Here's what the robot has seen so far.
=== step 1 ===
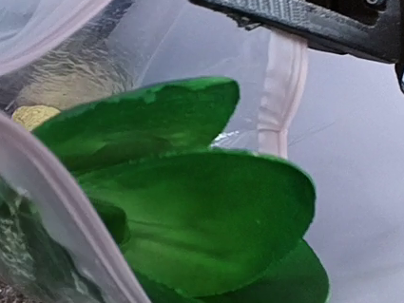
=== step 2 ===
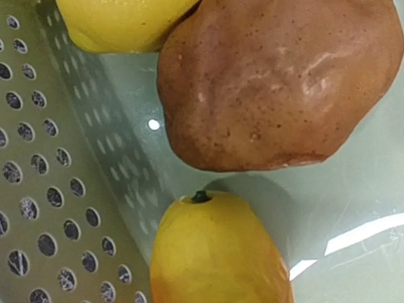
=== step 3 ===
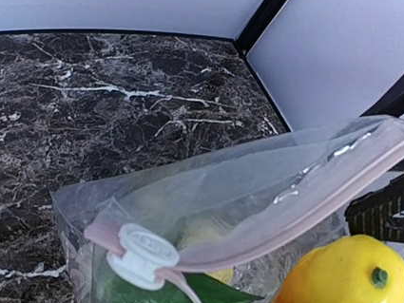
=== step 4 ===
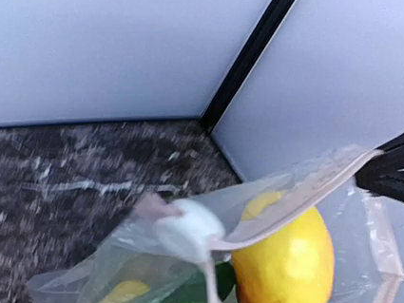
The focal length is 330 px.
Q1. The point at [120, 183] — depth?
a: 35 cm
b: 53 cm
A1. b: 53 cm

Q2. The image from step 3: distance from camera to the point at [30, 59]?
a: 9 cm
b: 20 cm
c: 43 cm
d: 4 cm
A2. c: 43 cm

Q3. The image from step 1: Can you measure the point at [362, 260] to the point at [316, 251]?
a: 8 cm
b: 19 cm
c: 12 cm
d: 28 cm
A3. a: 8 cm

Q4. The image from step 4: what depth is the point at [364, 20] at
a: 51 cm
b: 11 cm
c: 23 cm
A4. a: 51 cm

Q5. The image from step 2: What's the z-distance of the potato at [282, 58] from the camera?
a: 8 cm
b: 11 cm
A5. a: 8 cm

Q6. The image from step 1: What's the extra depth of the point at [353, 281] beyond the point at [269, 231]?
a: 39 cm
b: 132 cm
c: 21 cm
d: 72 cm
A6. a: 39 cm

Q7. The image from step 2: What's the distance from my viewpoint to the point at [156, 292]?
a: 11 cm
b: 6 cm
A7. a: 11 cm

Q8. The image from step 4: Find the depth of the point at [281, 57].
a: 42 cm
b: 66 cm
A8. b: 66 cm

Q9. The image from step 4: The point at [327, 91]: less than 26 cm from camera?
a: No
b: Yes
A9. a: No

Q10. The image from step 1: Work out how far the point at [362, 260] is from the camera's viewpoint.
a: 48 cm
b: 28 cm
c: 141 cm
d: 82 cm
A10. a: 48 cm

